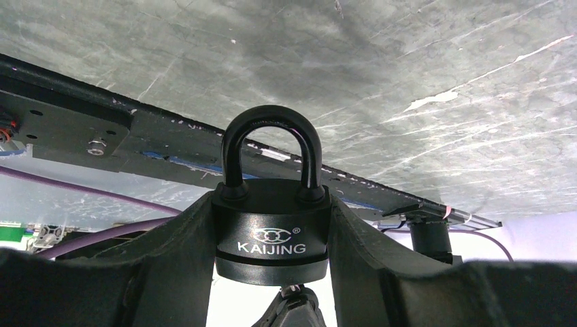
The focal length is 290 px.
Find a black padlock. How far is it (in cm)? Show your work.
Pixel: (271, 211)
Opposite edges: (213, 195), (328, 195)
Size in pixels = 328 - 213 = 115 px
Real size ~ 5.4 cm
Distance from the camera = focal length * real size / size in pixels = 290 * 5.4 / 115 = 13.6 cm
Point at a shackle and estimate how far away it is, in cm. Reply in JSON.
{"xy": [263, 116], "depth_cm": 11.5}
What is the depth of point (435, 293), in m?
0.045
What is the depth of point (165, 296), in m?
0.077
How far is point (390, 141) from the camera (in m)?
0.247
